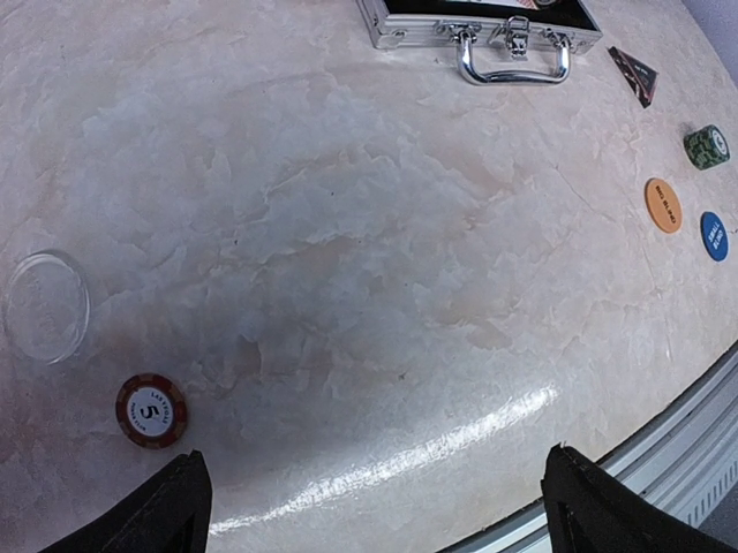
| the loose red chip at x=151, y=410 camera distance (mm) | 180 |
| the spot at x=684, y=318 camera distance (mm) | 266 |
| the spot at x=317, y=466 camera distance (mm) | 194 |
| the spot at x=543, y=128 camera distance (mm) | 267 |
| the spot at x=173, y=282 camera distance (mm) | 198 |
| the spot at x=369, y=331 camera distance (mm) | 214 |
